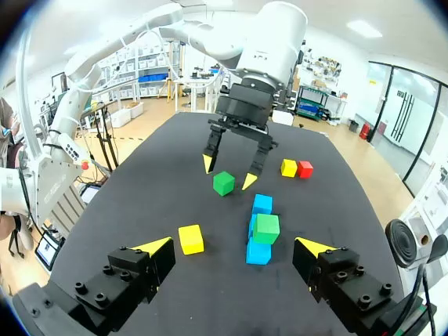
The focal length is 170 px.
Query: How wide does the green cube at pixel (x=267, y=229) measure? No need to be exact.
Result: The real-world width of the green cube at pixel (x=267, y=229) is close to 33 millimeters.
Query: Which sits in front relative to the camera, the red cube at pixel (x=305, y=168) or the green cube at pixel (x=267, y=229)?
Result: Comparing the red cube at pixel (x=305, y=168) with the green cube at pixel (x=267, y=229), the nearer to the camera is the green cube.
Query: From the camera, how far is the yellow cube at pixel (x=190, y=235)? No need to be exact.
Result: The range from the camera to the yellow cube at pixel (x=190, y=235) is 209 millimeters.
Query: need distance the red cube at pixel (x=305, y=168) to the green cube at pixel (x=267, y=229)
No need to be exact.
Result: The red cube at pixel (x=305, y=168) and the green cube at pixel (x=267, y=229) are 237 millimeters apart.
